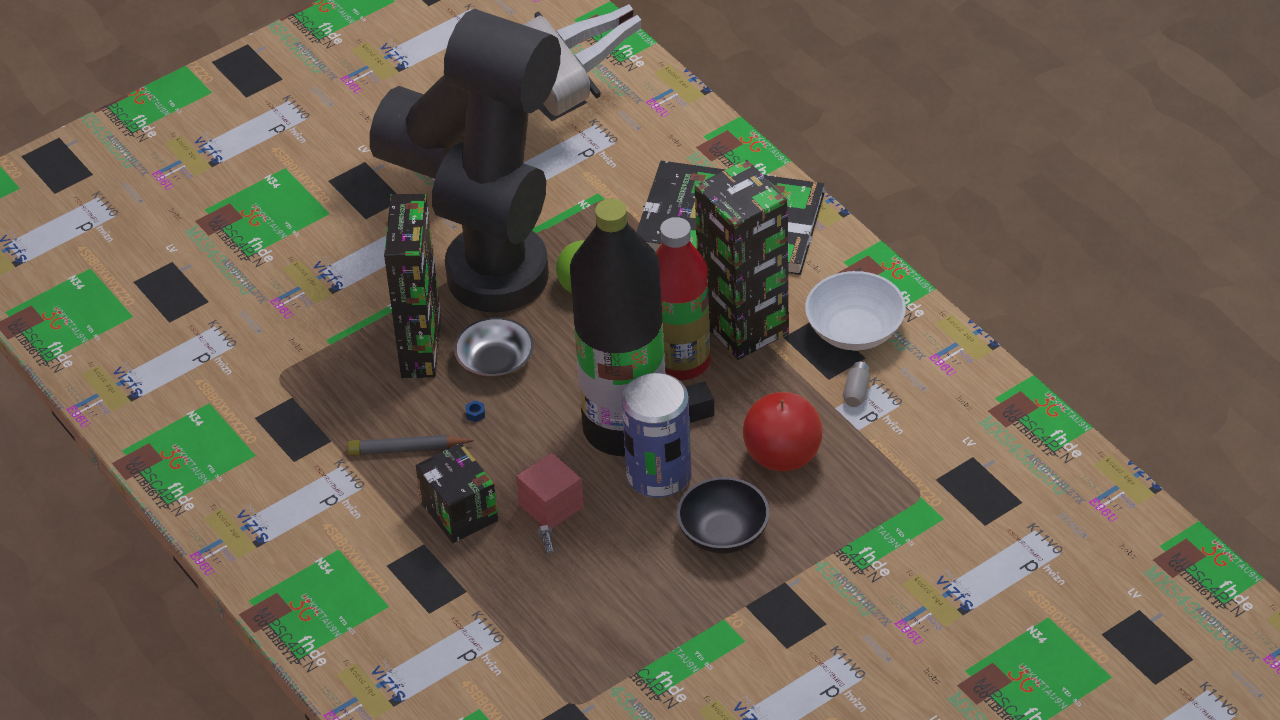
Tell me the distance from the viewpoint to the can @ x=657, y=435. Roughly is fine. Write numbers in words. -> Eleven feet
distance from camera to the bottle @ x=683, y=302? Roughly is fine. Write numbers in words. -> Eleven feet
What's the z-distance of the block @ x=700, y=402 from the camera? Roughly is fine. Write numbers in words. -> Eleven feet
